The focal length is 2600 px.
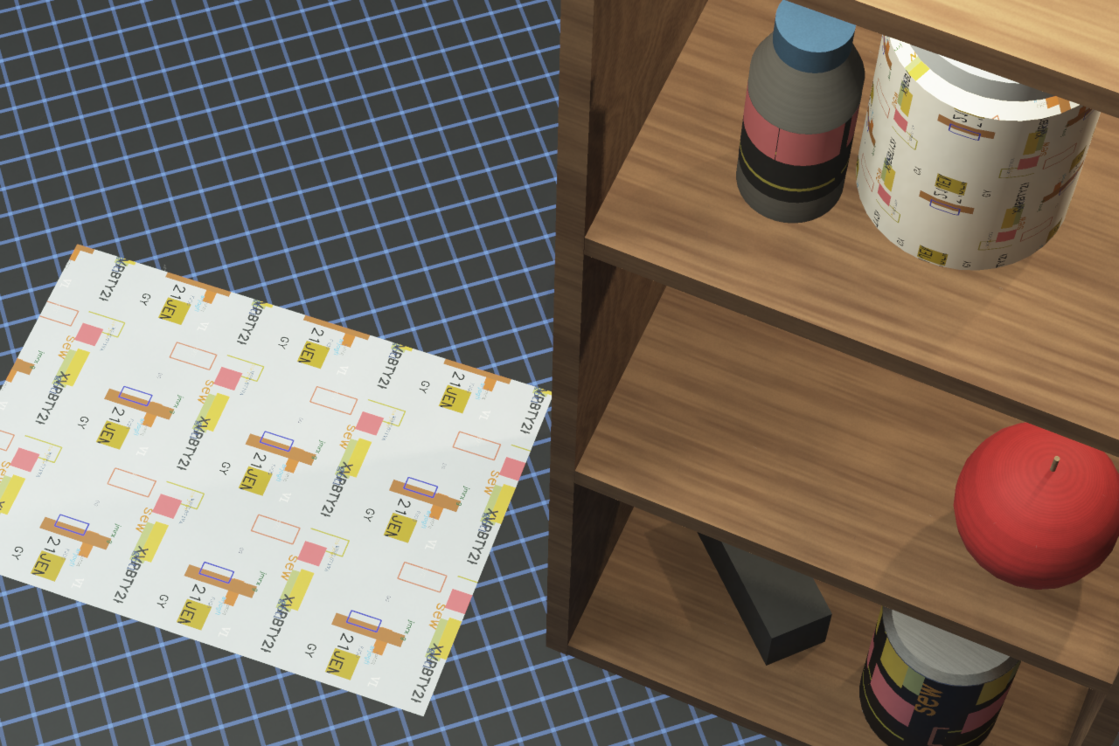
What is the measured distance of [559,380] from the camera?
1.15 m

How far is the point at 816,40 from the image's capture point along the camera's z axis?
0.96 meters

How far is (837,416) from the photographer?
1233mm

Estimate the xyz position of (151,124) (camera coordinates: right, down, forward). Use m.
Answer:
(-0.247, -0.150, 1.571)

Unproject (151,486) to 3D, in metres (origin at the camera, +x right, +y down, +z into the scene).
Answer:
(-0.227, 0.064, 1.449)

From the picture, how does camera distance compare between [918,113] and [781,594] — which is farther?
[781,594]

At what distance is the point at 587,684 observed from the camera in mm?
1394

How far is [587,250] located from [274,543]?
1.457 ft

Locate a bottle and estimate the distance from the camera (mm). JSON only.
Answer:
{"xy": [799, 115], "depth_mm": 982}

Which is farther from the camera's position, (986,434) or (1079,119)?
(986,434)

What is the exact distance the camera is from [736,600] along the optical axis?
139.8cm

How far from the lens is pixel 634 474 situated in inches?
47.85

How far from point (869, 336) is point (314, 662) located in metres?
0.49

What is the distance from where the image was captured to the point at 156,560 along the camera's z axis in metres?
1.43

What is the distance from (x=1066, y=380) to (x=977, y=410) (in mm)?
225

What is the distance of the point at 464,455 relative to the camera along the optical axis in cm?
146.2

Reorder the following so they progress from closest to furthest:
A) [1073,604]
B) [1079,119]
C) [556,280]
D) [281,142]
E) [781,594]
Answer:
1. [1079,119]
2. [556,280]
3. [1073,604]
4. [781,594]
5. [281,142]

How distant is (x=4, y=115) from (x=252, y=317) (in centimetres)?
21.2
